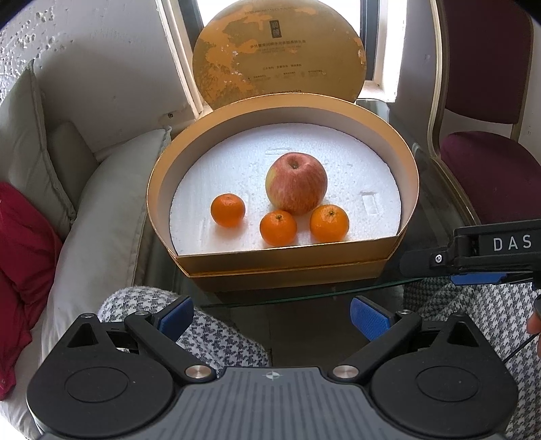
Test: the apple at (296, 182) width greater than 3.7 centimeters? -> yes
The round gold lid at (258, 48) — depth? Tell me briefly. -> About 40.3 centimeters.
How far does the round gold lid at (258, 48) sit from the apple at (296, 182)? Tell me briefly. -> 34.1 centimeters
